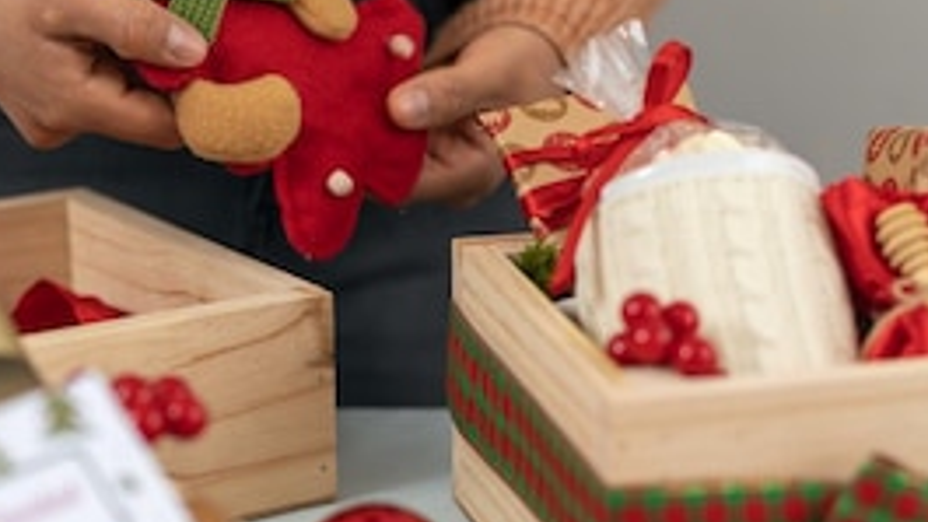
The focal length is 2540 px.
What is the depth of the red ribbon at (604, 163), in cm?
131.3
